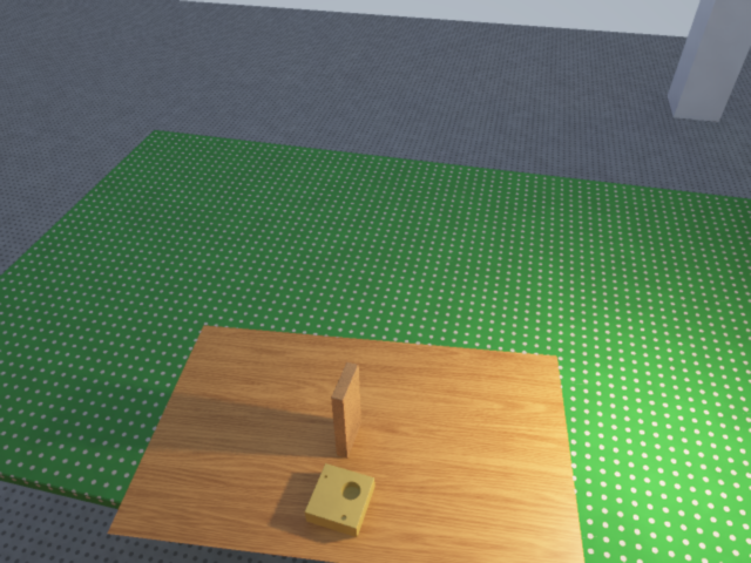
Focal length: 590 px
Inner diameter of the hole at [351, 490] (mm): 30 millimeters
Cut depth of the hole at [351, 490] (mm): 16 millimeters
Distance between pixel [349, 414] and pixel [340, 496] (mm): 119 millimeters
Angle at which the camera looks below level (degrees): 43 deg
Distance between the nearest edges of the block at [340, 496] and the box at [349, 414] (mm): 33 millimeters
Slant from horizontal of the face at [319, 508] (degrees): 1 deg
